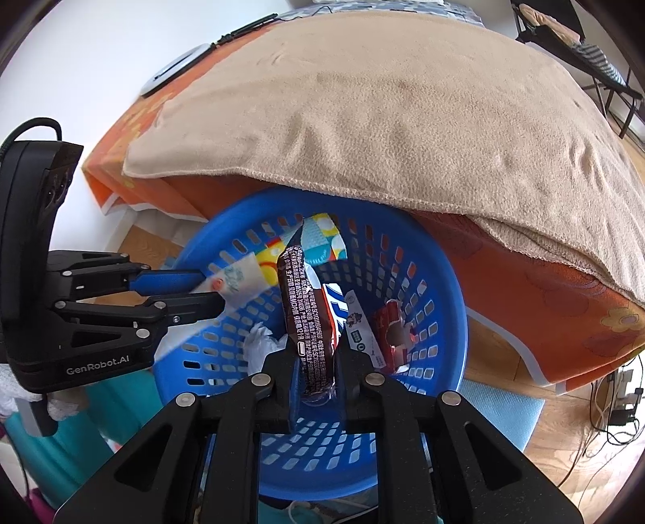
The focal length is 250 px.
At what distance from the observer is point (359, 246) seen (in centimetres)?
25.5

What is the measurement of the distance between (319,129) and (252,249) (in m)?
0.15

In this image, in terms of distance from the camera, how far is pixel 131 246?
65.5 centimetres

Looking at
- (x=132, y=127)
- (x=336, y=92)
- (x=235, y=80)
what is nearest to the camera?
(x=336, y=92)

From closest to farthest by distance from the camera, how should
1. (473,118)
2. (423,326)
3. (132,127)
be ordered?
(473,118) → (423,326) → (132,127)

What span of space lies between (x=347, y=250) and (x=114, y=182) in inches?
20.99

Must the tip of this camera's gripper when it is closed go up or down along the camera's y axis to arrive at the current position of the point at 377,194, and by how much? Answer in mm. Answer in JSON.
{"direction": "up", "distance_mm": 76}

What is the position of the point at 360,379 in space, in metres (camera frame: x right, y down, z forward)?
(0.015, 0.038, 0.078)

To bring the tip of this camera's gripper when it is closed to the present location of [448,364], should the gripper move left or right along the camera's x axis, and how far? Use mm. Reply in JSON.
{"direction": "right", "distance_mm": 80}

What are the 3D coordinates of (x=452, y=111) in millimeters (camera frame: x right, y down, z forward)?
(99, -115, 135)

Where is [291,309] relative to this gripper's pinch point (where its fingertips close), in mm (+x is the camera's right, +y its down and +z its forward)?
(-12, -18, -22)

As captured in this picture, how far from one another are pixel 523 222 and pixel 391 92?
14.1 centimetres

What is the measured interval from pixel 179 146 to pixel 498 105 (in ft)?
0.96

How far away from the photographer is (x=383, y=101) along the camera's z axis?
6.01 inches

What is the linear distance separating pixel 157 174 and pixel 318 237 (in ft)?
0.60

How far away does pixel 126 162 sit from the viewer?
0.24m

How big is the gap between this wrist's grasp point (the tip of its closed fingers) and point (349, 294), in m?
0.17

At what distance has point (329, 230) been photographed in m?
0.18

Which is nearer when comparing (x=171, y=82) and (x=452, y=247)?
(x=452, y=247)

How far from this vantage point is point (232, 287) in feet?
0.56

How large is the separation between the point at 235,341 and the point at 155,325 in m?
0.20

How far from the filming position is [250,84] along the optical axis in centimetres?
21.3

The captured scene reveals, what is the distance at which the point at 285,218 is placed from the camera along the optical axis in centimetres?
23.9

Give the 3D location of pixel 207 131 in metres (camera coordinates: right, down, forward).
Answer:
(-0.103, -0.129, 0.191)

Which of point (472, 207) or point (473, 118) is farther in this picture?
point (473, 118)

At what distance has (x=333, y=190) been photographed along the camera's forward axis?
5.34 inches

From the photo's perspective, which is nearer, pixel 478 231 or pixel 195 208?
pixel 478 231
